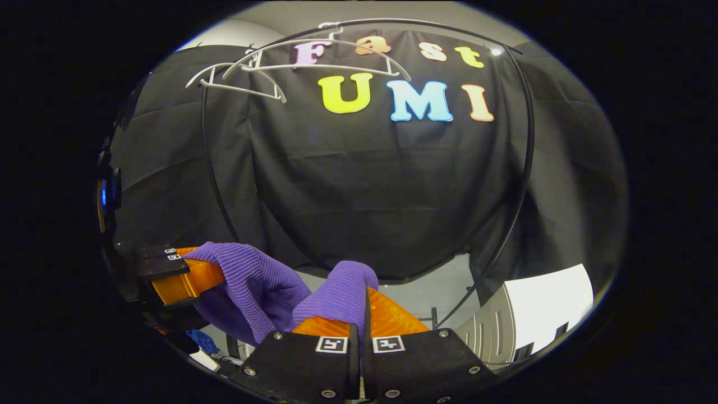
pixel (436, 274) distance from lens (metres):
1.122
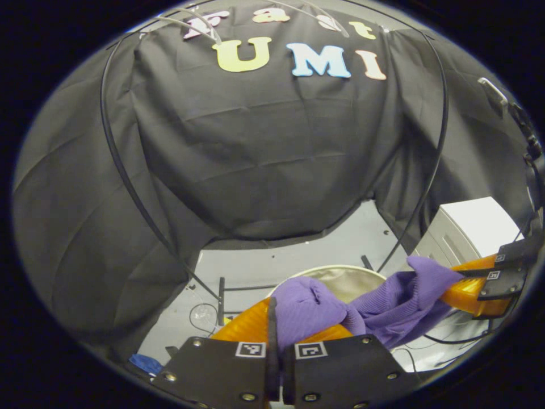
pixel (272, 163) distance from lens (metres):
0.916
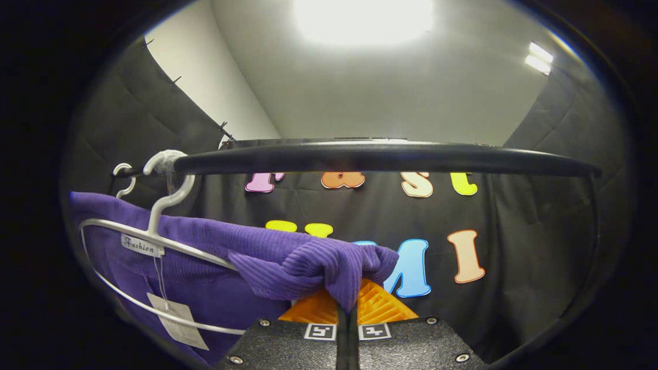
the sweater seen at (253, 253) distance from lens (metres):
0.114
